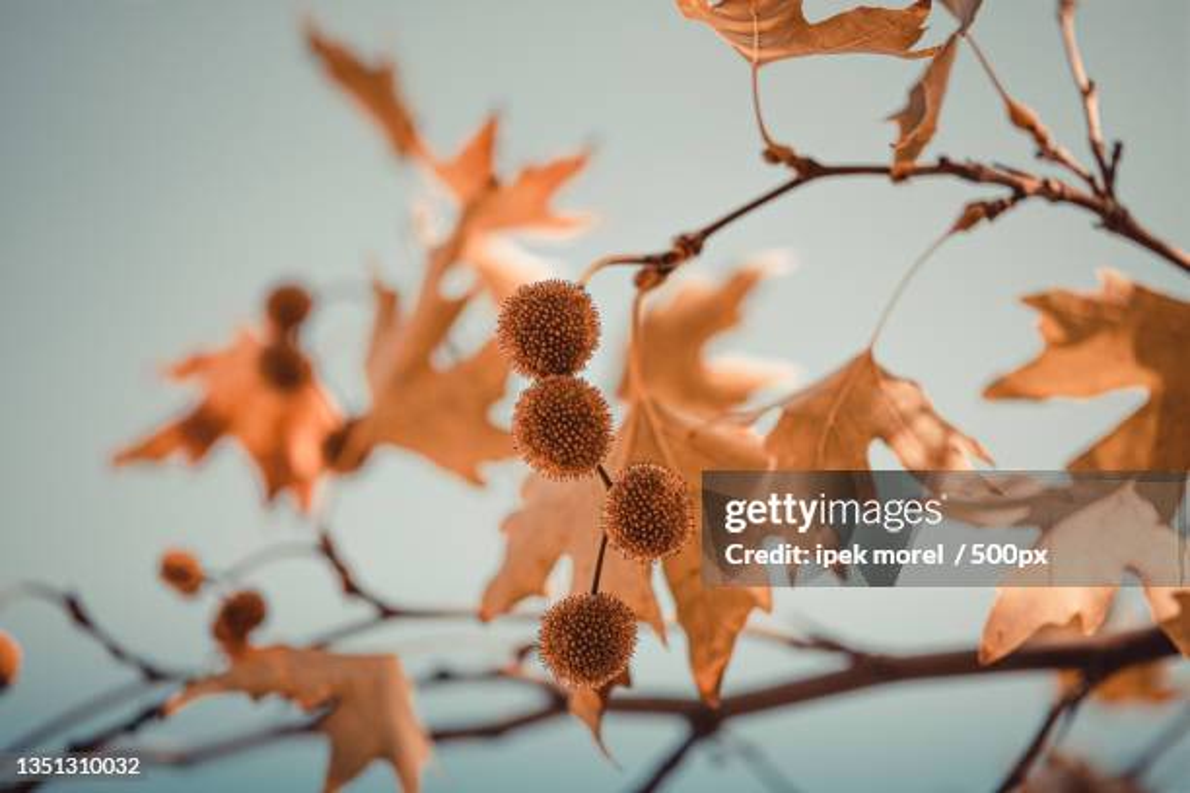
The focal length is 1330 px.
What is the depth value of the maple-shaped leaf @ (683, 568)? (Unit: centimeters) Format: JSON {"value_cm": 35.9}
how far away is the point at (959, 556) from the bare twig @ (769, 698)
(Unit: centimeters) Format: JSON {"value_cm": 10.8}
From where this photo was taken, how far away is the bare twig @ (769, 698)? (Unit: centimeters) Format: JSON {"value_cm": 45.0}
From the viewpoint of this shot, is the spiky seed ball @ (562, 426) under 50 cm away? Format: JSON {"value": true}
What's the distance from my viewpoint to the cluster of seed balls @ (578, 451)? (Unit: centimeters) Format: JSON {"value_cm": 33.8}
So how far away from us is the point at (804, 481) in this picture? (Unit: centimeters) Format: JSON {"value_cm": 37.2}
